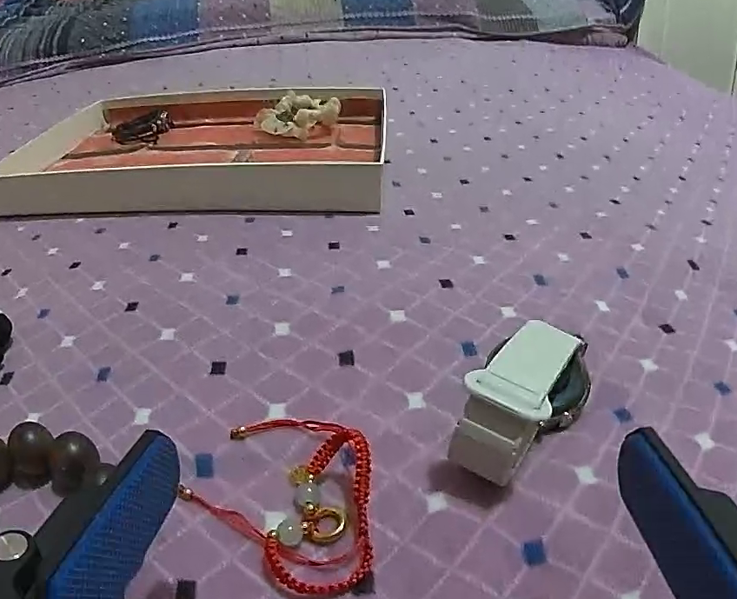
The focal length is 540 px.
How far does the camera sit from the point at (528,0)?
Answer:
~122.0 centimeters.
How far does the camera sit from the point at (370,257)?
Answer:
~29.6 centimeters.
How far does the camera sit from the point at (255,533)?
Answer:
~15.5 centimeters.
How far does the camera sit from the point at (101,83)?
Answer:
~84.3 centimeters.
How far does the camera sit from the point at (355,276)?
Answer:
~27.9 centimeters.
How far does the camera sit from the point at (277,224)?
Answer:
~33.4 centimeters.
